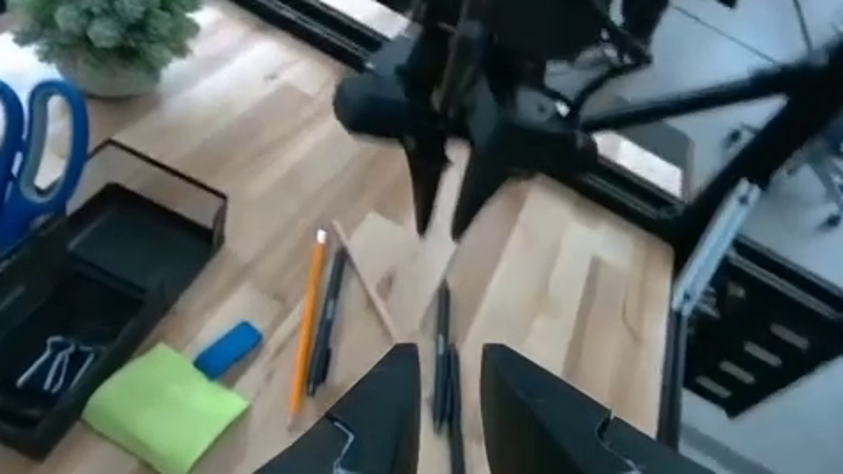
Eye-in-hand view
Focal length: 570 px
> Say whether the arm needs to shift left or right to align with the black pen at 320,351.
left
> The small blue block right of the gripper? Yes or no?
no
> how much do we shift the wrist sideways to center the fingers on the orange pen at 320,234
89 mm left
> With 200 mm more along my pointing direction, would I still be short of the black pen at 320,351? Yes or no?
yes
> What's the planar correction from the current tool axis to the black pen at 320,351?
77 mm left and 145 mm down
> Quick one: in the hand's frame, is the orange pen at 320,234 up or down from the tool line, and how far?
85 mm down
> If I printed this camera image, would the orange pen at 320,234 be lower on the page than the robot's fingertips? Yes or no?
no
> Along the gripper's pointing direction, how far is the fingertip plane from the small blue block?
256 mm
